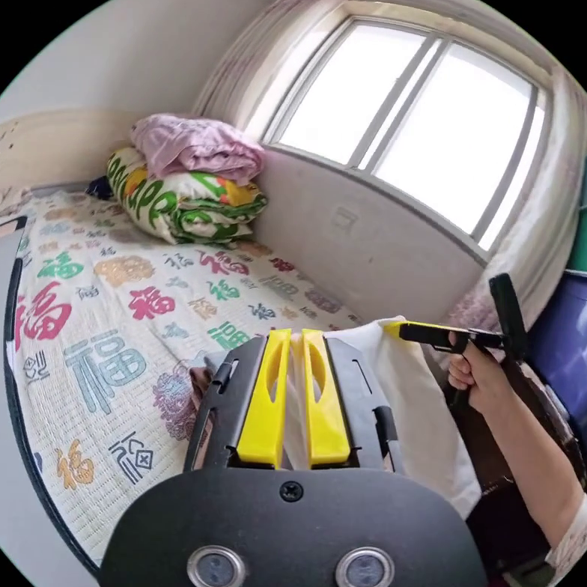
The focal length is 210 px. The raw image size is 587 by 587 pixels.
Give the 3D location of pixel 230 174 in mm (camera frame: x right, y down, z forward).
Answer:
(-490, -951, 1505)

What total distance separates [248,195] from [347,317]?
4.123 ft

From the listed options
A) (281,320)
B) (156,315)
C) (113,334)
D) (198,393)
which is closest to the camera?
(198,393)

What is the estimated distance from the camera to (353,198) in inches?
57.42

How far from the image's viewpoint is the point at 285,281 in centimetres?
158.9

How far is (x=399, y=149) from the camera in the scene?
143.6cm

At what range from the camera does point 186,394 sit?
52.7 centimetres

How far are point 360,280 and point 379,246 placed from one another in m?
0.289

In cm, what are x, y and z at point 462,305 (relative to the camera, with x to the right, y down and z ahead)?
(103.9, 3.6, 105.8)

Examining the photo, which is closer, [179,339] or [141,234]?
[179,339]

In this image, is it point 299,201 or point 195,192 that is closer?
point 195,192

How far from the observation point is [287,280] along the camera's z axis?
5.269 ft

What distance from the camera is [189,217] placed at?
129.8cm

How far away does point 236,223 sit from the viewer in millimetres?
1680

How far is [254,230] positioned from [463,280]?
1758mm

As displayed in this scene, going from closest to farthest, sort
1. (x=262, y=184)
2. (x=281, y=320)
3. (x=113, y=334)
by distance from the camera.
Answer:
(x=113, y=334)
(x=281, y=320)
(x=262, y=184)

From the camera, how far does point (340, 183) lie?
1474 mm

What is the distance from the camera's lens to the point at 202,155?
1.212m

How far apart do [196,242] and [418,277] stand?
63.66 inches

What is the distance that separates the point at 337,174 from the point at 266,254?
870mm

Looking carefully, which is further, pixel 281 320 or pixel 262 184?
pixel 262 184

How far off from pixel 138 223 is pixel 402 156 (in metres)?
2.070

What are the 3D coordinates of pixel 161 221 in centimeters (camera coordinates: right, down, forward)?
(-82.4, -47.7, 116.2)
